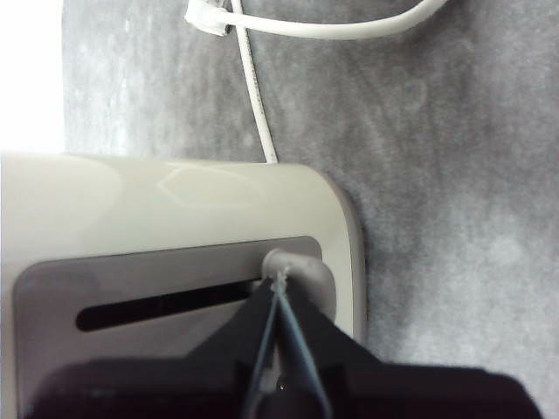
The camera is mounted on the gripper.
Input: What's the distance to the surface at 295,354 from the camera position? Report lengths in metres.
Output: As far as I can tell, the surface at 295,354 is 0.095 m from the camera.
Input: Distance of the grey button at pixel 301,264 from the lens? Report lengths in metres.
Output: The estimated depth of the grey button at pixel 301,264 from the camera is 0.143 m.
Input: Which lies at a shorter distance from the camera: the surface at 113,36 or the surface at 477,280?
Output: The surface at 113,36 and the surface at 477,280 differ in depth, and the closer of them is the surface at 477,280.
Input: Which one's nearer, the surface at 76,178 or the surface at 397,166?
Output: Out of the surface at 76,178 and the surface at 397,166, closest to the camera is the surface at 76,178.
Input: Is the surface at 58,143 or the surface at 35,154 the nearer one?
Output: Depth-wise, of the surface at 58,143 and the surface at 35,154, the nearer is the surface at 35,154.
Input: If I drew a straight line from the grey button at pixel 301,264 to the surface at 58,143, how long would it be? Report lengths in metres.
Output: distance from the grey button at pixel 301,264 to the surface at 58,143 is roughly 0.756 m
